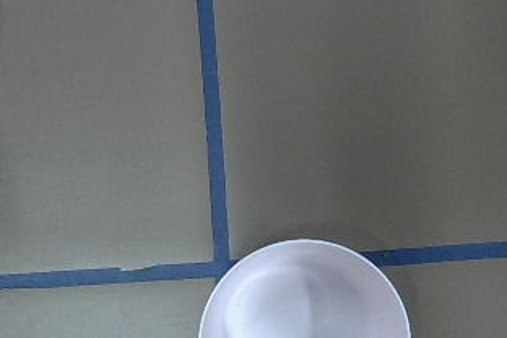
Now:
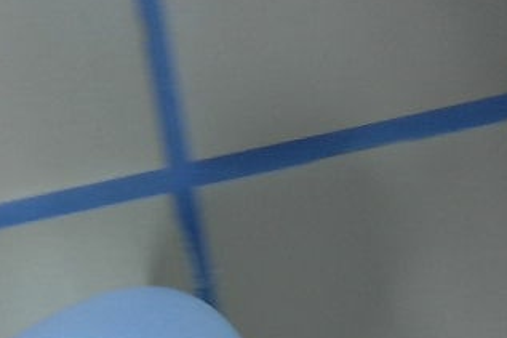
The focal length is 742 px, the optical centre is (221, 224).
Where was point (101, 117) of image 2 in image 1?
out of view
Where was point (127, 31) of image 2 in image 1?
out of view
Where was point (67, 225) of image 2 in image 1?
out of view
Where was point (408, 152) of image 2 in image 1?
out of view
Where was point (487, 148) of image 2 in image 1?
out of view
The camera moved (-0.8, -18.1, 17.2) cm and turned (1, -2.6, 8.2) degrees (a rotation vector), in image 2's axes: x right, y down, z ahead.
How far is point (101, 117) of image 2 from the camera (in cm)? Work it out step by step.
In image 1: out of view, so can't triangulate
Depth by eye ≈ 28.9 cm
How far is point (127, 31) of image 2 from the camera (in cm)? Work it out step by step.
In image 1: out of view, so can't triangulate
Depth by eye ≈ 28.5 cm
